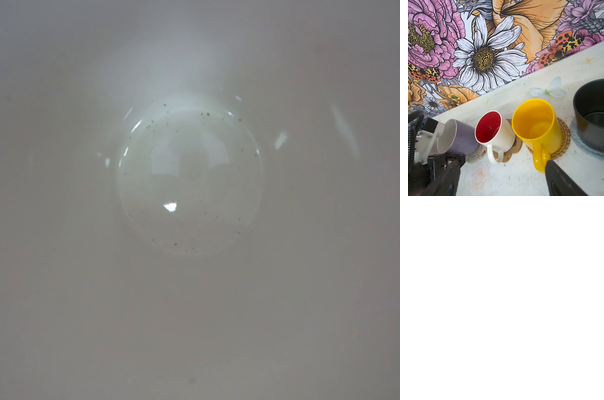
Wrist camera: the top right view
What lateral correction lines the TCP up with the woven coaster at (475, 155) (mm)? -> 84mm left
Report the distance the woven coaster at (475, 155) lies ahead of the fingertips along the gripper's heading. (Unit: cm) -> 18.5cm
